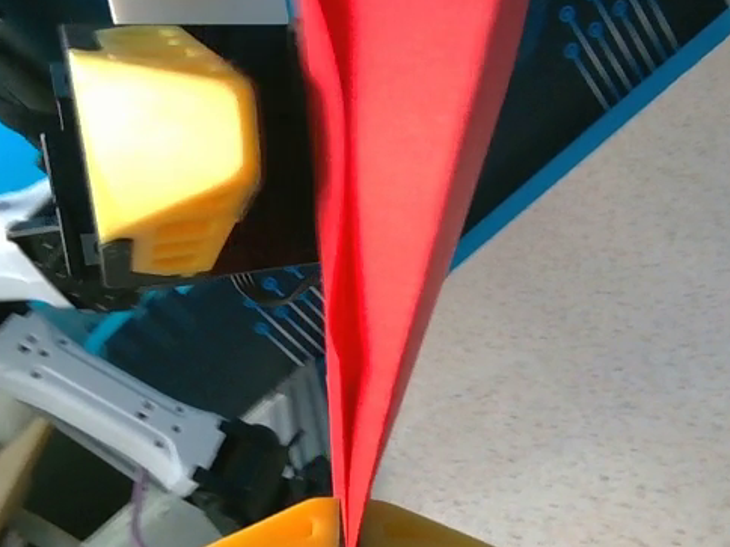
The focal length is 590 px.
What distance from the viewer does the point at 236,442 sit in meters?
0.493

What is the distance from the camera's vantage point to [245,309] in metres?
0.803

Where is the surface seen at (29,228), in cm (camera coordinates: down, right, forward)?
(-2.3, -17.0, 29.3)

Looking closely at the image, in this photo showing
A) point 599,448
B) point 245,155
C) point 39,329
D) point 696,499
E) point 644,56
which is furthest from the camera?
point 644,56

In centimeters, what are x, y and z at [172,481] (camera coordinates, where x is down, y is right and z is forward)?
(16.8, -15.6, 46.1)

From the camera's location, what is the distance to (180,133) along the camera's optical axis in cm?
9.3

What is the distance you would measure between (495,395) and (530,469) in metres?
0.097

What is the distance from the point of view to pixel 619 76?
793mm

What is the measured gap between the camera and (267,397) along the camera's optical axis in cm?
85.4

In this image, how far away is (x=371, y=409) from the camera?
0.065 meters

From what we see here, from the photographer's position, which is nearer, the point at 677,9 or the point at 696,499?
the point at 696,499

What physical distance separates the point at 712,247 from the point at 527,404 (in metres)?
0.200

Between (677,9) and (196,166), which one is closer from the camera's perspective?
(196,166)

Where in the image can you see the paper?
[400,125]

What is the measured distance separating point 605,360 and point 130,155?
1.516 feet

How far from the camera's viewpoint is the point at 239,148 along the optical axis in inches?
3.57

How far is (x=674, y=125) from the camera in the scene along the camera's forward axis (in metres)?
0.661

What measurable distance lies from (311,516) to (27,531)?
170.9cm
